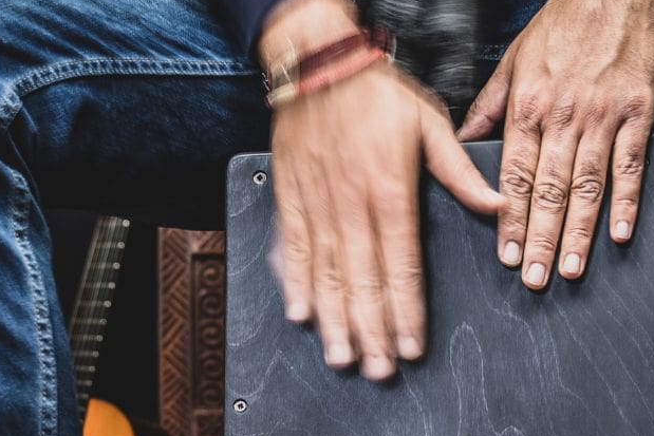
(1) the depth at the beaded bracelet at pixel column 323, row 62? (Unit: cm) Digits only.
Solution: 125.7
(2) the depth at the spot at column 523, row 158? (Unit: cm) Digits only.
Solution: 125.2
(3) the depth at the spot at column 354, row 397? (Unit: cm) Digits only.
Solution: 127.7
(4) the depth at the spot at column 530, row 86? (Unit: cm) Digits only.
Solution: 126.5
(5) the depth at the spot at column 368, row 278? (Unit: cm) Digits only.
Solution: 126.1
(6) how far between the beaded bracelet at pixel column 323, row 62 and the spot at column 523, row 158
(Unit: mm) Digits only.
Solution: 137
